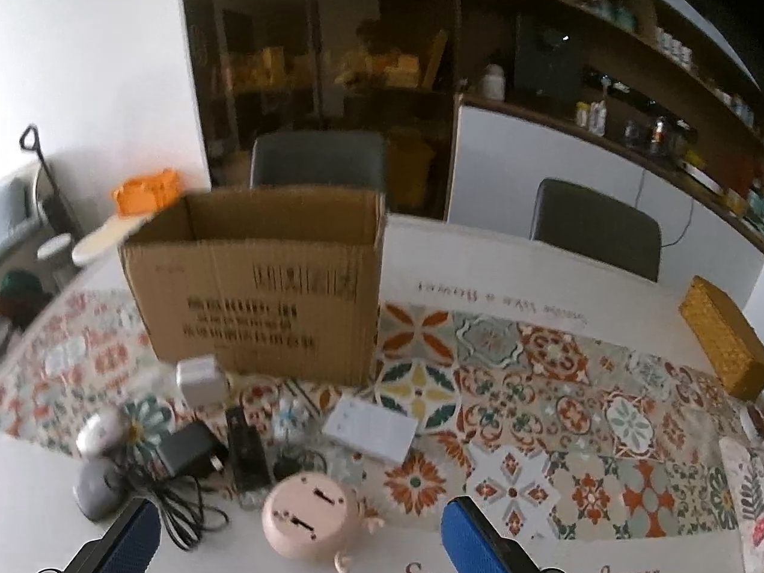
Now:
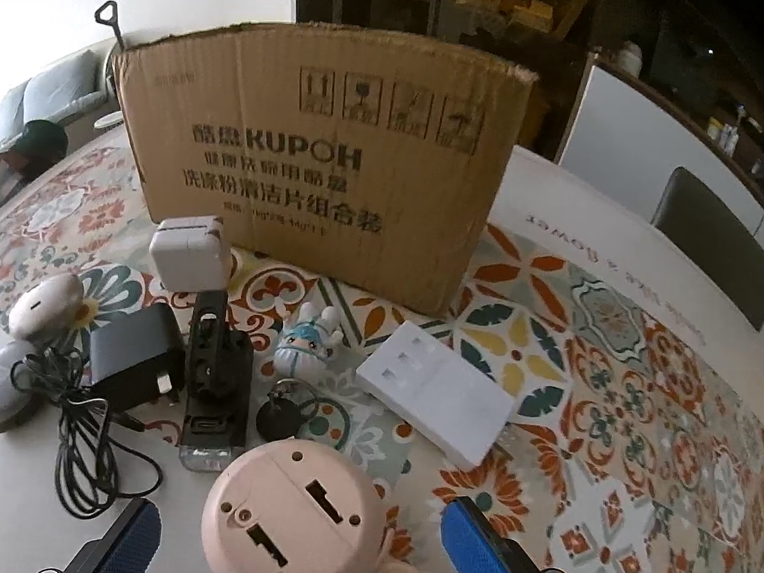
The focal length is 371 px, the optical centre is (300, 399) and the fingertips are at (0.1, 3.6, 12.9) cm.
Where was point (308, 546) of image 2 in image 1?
[322, 518]
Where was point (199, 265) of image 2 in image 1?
[211, 389]
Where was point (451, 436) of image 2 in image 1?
[385, 452]
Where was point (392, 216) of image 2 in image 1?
[320, 338]
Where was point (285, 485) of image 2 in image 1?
[302, 494]
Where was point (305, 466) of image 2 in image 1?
[308, 483]
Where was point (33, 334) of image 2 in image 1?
[105, 453]
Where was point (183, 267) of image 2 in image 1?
[201, 392]
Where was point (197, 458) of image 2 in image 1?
[249, 499]
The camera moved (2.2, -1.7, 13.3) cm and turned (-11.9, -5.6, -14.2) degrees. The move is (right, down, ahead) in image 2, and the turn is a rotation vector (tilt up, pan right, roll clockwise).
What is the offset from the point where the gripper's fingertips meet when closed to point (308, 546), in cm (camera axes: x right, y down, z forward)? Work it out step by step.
Same point in image 1: (322, 518)
Lens distortion: small
Without the rotation = (322, 518) rotated by (11.9, 5.6, 14.2) degrees = (337, 444)
Disparity in y = 444 - 546 = -102 px
Pixels from centre = 444 - 399 = 45 px
Depth = (focal length × move down - pixels from centre × move ahead) / disparity = (371 × (-1.7) - 45 × 13.3) / (-102) = (-630.7 - 598.5) / (-102) = -1229.2 / (-102) = 12.1 cm
Right of the camera ≈ 0.2 cm
Down from the camera ≈ 5.1 cm
Offset = (right, down, depth) - fingertips = (0.2, 5.1, 12.1) - (0.1, 3.6, 12.9) = (0.1, 1.5, -0.8) cm
Would closing now pinch that exact spot? maybe
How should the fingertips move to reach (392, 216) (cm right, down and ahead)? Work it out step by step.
Same point in image 1: (320, 338)
Lens distortion: too large to triangulate
Estimated depth ≈ 16.0 cm
Right of the camera ≈ 4.4 cm
Down from the camera ≈ -8.9 cm
Offset = (right, down, depth) - fingertips = (4.4, -8.9, 16.0) - (0.1, 3.6, 12.9) = (4.3, -12.5, 3.1) cm
Would closing now pinch that exact spot? no
